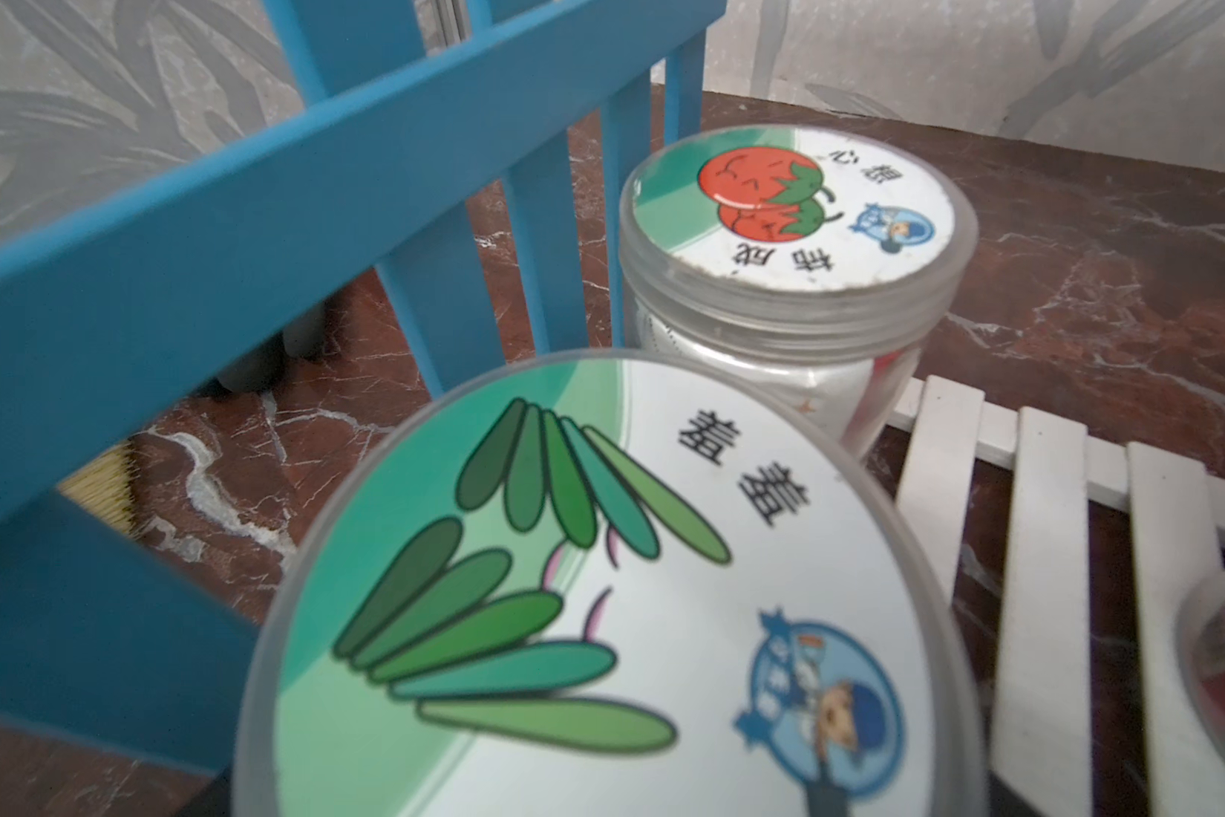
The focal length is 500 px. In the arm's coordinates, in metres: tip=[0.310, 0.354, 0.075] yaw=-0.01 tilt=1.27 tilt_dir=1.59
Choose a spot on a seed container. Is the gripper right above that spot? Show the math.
Seed container: at (599, 619)
Spot straight below the gripper: (606, 661)
Gap right in the image ≈ 0.003 m
Gap up in the image ≈ -0.009 m, ignoring height (the point only appears above the landing spot because of the viewpoint)
Image right, in the arm's axes = (cos(yaw), sin(yaw)) = (cos(-0.01), sin(-0.01)) = (1.000, -0.010)
Image up, in the arm's axes = (-sin(yaw), cos(yaw)) = (0.010, 1.000)
Move = gap right · image right + gap up · image up = 0.003 · (1.000, -0.010) + (-0.009) · (0.010, 1.000) = (0.003, -0.009) m
Target = tip + move = (0.310, 0.354) + (0.003, -0.009) = (0.313, 0.345) m
Length of the move = √(0.003² + (-0.009)²) = 0.009 m
Lined up (within 0.02 m)? 0.009 < 0.02, so yes
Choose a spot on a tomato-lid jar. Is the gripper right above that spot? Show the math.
Tomato-lid jar: at (795, 211)
Spot straight below the gripper: (606, 661)
Gap right in the image ≈ 0.049 m
Gap up in the image ≈ 0.079 m
Image right, in the arm's axes = (cos(yaw), sin(yaw)) = (cos(-0.01), sin(-0.01)) = (1.000, -0.010)
Image up, in the arm's axes = (-sin(yaw), cos(yaw)) = (0.010, 1.000)
Move = gap right · image right + gap up · image up = 0.049 · (1.000, -0.010) + 0.079 · (0.010, 1.000) = (0.050, 0.079) m
Target = tip + move = (0.310, 0.354) + (0.050, 0.079) = (0.360, 0.433) m
Length of the move = √(0.050² + 0.079²) = 0.093 m
Lined up (within 0.02 m)? 0.093 ≥ 0.02, so no
